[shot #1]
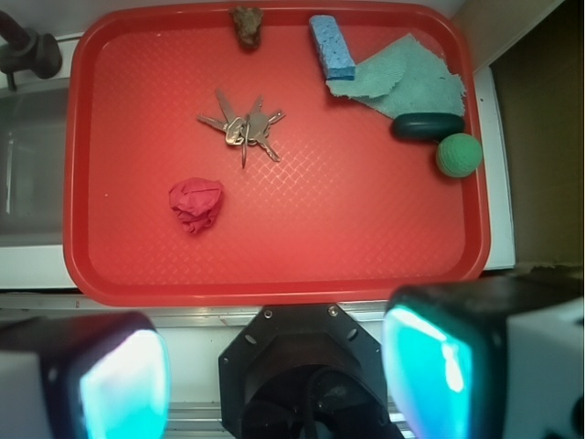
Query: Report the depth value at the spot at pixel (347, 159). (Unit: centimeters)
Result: 29.6
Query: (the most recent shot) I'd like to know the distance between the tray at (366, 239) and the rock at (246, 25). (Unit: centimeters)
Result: 24.0
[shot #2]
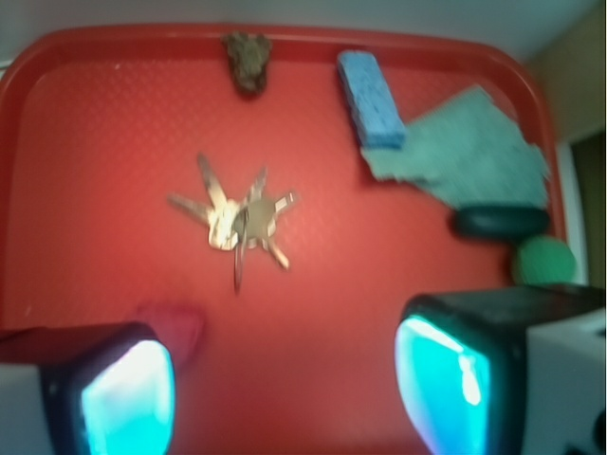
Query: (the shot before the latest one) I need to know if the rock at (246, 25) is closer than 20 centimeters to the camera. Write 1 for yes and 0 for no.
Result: 0
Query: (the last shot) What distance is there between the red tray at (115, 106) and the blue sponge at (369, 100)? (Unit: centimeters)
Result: 17.4
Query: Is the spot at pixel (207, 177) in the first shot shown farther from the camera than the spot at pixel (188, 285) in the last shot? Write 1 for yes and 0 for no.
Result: 1
